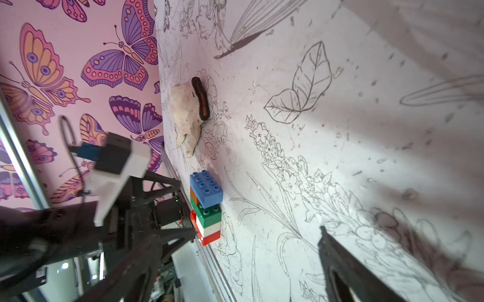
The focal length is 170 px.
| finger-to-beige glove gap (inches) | 10.7 |
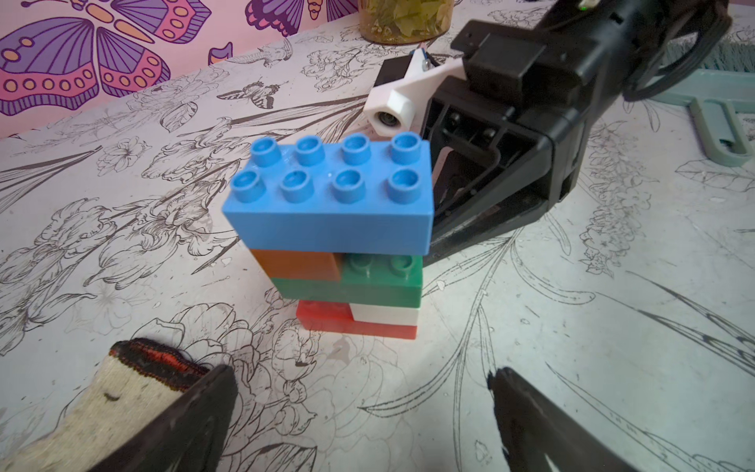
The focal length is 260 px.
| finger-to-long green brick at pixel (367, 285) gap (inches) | 1.3 |
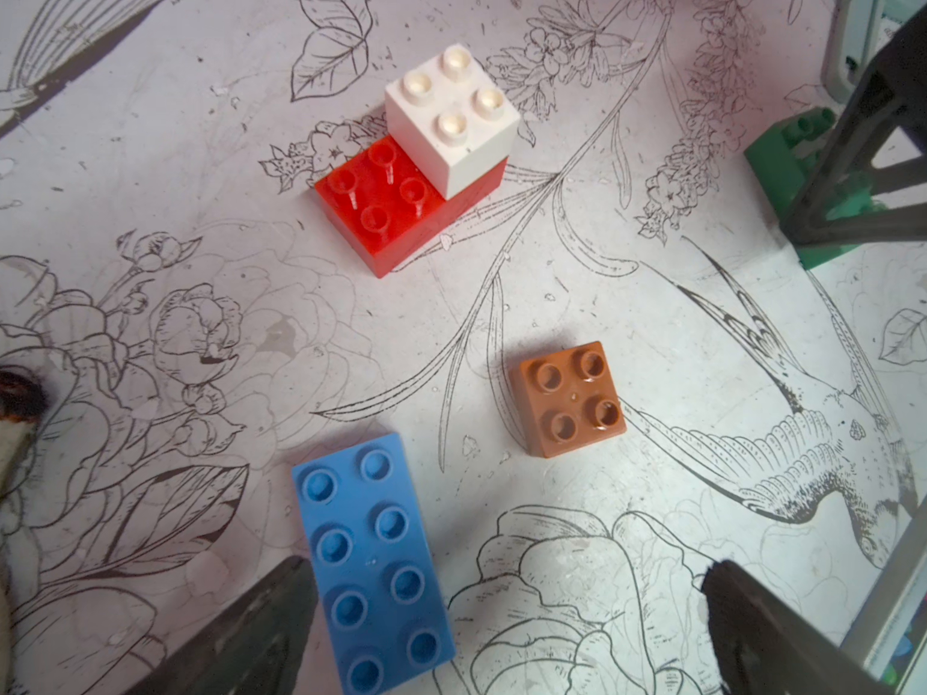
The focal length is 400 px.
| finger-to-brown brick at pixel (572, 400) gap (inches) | 2.4 |
